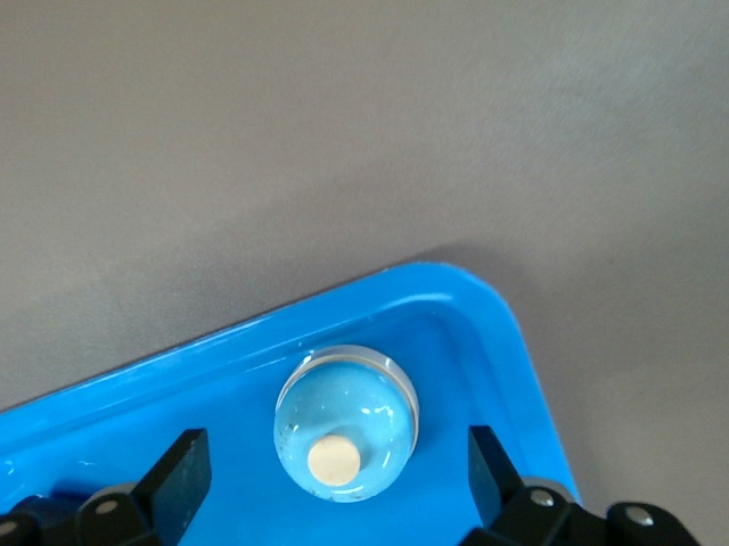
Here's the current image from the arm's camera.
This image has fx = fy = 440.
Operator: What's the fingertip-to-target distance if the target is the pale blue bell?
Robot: about 0.7 centimeters
